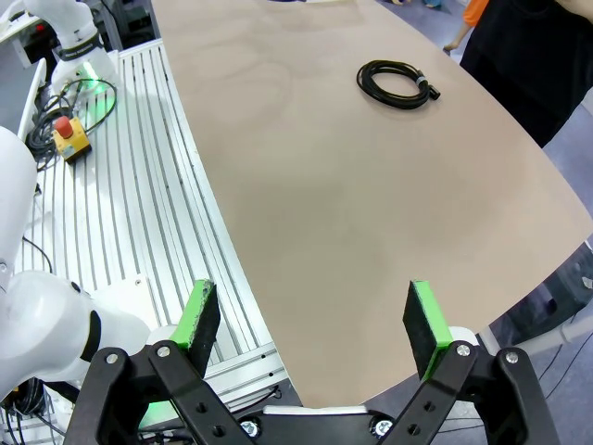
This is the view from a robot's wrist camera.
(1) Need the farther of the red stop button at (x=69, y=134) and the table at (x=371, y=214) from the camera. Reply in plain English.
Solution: the red stop button
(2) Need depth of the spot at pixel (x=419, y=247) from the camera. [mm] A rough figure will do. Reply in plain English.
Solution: That's 410 mm.
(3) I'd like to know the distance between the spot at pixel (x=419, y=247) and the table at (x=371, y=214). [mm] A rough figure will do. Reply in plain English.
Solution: About 76 mm, straight-line.
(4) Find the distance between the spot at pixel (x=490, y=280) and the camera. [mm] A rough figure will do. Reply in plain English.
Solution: Around 389 mm.
